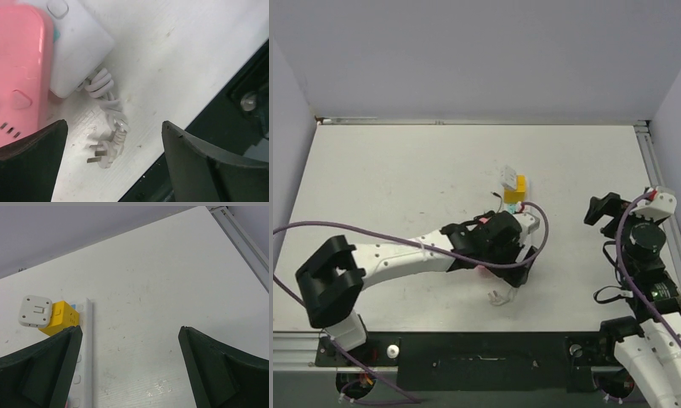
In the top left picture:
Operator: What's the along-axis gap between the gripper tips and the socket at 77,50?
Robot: 65 millimeters in the pointing direction.
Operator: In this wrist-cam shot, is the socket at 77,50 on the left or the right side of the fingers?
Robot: The answer is left.
